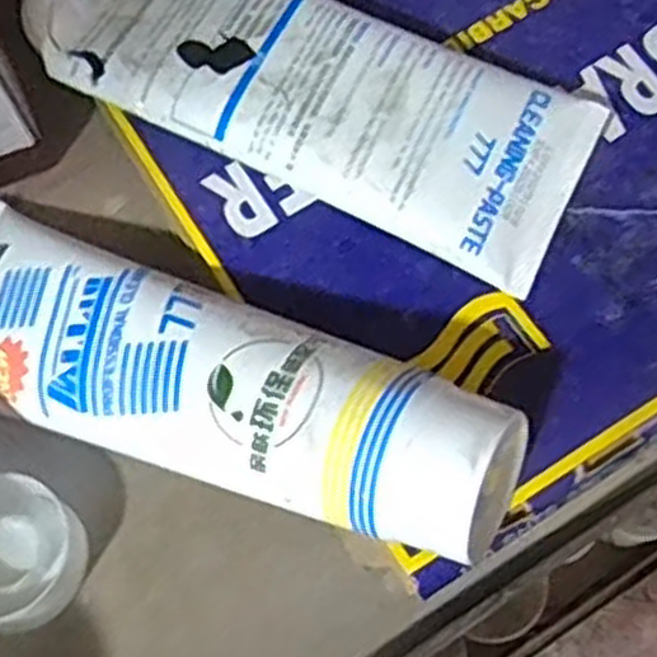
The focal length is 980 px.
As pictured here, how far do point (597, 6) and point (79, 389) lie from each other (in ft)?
0.751

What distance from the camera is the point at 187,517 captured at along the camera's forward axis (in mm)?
320

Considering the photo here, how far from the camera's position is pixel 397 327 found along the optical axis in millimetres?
328

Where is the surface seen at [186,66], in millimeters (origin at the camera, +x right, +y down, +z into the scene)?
(-47, -87, 333)

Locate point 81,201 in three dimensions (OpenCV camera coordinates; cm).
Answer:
(-9.1, -4.7, 37.4)

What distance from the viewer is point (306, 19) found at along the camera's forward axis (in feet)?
1.119

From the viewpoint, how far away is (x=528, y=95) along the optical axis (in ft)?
1.082

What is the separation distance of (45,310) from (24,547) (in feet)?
0.248

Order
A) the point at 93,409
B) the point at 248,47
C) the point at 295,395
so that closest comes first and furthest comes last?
the point at 295,395, the point at 93,409, the point at 248,47

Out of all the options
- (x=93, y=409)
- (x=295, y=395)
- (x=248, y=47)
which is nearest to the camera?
(x=295, y=395)

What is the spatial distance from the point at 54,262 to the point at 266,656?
0.481 feet

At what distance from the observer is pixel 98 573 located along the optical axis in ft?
1.035

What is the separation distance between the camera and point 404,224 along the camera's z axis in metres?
0.325

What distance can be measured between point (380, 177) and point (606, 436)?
0.365 feet

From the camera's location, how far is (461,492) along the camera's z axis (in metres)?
0.256

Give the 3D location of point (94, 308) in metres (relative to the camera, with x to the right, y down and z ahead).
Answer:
(-0.073, -0.006, 0.313)

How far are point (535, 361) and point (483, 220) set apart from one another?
0.049m

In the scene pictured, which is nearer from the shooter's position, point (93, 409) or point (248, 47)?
point (93, 409)

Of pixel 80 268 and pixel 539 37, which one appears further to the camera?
pixel 539 37

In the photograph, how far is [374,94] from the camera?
0.328 meters

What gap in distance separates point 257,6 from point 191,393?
14.2cm

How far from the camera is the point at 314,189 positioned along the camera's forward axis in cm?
33.0
